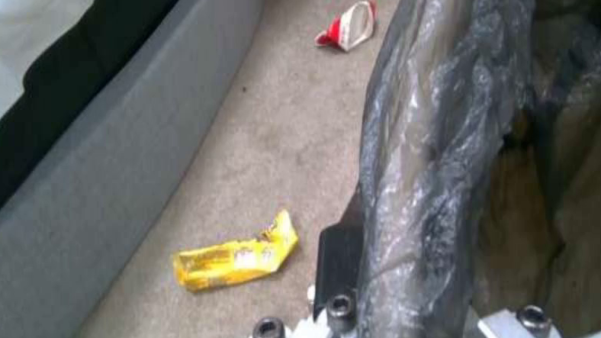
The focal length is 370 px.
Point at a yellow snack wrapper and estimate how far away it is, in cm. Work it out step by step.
Position in the image: (235, 257)
Opposite edges: (177, 282), (297, 234)
Apparent size = sqrt((297 - 177)^2 + (282 - 234)^2) = 129 px
Actual size: about 19.0 cm
Depth = focal length * actual size / apparent size = 370 * 19.0 / 129 = 54.5 cm
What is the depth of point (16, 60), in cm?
40.6
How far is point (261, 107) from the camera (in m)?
0.83
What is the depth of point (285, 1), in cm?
107.9
